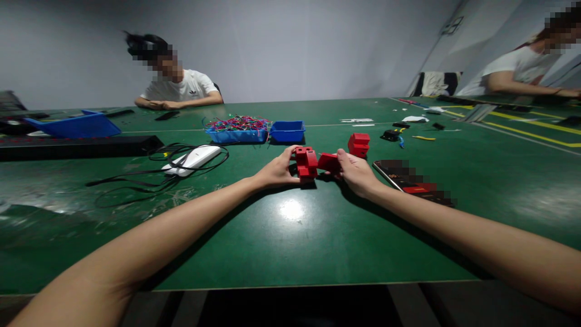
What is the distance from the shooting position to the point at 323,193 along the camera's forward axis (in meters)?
0.298

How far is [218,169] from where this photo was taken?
375mm

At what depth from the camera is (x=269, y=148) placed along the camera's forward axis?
0.466 m

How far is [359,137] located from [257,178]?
306mm

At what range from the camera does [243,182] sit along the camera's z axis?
10.80 inches

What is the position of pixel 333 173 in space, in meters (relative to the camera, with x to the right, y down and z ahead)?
(0.106, 0.046, 0.313)

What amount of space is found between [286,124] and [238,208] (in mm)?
413

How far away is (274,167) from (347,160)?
0.489 ft

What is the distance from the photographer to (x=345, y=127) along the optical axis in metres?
0.600

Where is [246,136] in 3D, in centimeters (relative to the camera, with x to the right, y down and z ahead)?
(-14.2, -9.9, 49.0)

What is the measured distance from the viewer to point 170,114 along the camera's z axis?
89.7 centimetres

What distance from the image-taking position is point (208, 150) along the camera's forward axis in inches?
16.56

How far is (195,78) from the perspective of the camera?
1112 mm

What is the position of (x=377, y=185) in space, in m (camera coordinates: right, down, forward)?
(0.155, 0.062, 0.237)

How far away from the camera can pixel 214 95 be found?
1.120 meters

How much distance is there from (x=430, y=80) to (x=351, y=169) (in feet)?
7.746
